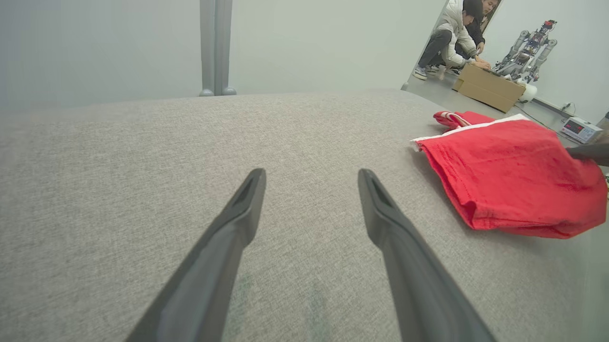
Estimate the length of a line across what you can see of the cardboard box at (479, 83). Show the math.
True size ≈ 58.9 cm
Edge pixels: (459, 75), (516, 100)
Size in the image = √((516 - 459)² + (100 - 75)²) = 62 px
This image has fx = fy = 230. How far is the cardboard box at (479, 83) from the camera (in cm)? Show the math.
Distance = focal length × true size / size in the image = 230 × 58.9 / 62 = 218.5 cm
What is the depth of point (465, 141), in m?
0.279
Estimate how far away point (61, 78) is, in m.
0.418
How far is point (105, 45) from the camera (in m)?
0.432
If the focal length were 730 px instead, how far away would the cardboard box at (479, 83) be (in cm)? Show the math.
Distance = focal length × true size / size in the image = 730 × 58.9 / 62 = 693.5 cm
